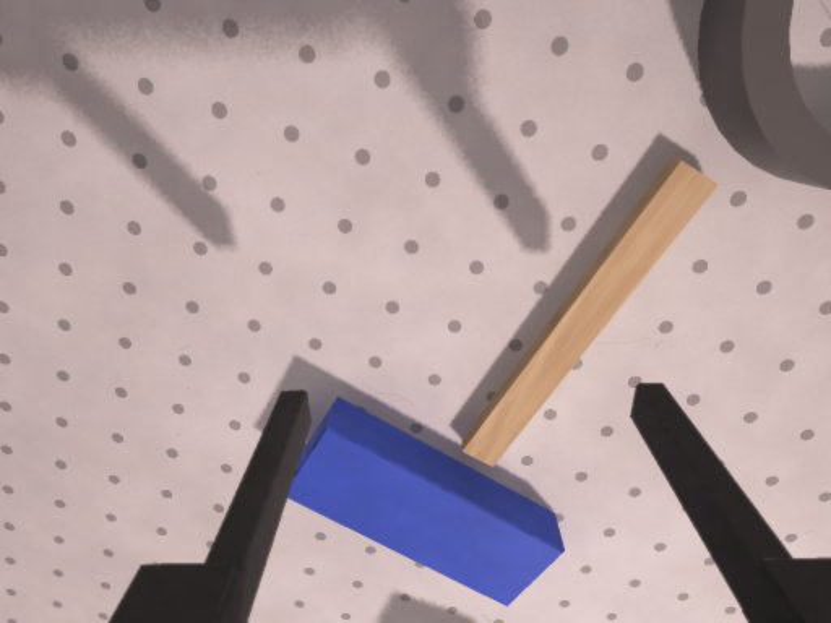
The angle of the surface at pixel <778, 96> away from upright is 90 deg.
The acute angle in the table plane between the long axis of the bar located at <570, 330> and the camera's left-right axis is 61 deg.
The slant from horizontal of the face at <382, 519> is 0 deg.
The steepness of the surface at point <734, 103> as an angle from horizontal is 90 deg.
